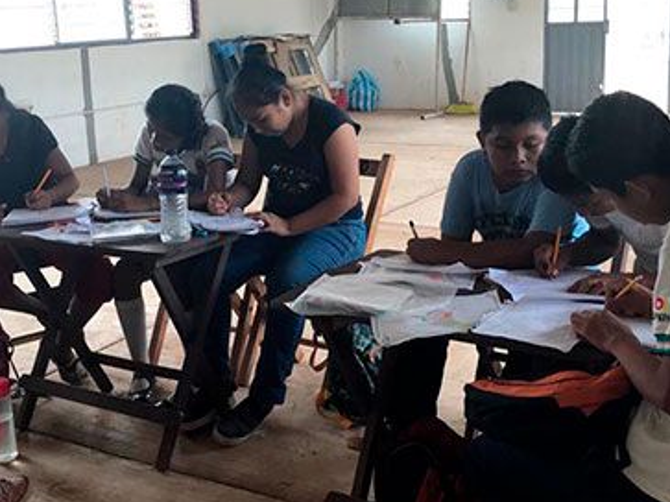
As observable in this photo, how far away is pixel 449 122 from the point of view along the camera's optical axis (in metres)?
9.75

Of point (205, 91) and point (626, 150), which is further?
point (205, 91)

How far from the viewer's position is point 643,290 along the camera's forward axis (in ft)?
5.84

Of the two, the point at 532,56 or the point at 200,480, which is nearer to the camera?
the point at 200,480

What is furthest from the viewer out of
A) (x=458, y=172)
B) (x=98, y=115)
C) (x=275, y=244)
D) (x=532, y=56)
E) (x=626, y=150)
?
(x=532, y=56)

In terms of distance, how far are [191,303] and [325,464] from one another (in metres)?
0.68

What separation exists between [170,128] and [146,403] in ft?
2.92

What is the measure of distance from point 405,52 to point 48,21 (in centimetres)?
467

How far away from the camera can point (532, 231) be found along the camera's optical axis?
2.23m

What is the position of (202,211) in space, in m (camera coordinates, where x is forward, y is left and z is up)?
(2.91, 0.42, 0.12)

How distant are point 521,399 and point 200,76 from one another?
798 cm

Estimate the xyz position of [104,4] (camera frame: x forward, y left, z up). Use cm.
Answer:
(807, 200, 213)

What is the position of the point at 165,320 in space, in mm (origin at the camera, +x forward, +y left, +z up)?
(3480, 636, -259)

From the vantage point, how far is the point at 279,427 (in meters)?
2.79

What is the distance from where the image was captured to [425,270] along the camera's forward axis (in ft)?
7.14

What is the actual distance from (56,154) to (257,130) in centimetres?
75

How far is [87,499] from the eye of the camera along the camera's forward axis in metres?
2.42

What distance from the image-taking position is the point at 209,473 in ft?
8.30

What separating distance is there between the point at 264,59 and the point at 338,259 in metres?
0.64

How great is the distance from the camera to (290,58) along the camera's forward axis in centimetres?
1001

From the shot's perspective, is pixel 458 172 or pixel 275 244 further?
pixel 275 244

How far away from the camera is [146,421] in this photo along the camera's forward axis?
286 centimetres

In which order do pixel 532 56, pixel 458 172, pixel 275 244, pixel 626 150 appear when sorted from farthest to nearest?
pixel 532 56 → pixel 275 244 → pixel 458 172 → pixel 626 150
